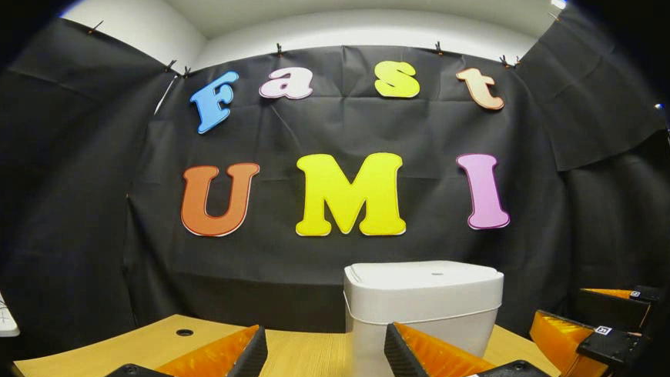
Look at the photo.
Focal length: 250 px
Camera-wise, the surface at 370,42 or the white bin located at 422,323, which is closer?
the white bin located at 422,323

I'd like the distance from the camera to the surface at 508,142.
about 0.733 metres

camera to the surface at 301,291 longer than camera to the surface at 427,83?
nope

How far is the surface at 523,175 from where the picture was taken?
about 0.705 metres

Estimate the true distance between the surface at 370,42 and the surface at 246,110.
about 0.680 metres

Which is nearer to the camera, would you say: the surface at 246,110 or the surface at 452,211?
the surface at 452,211

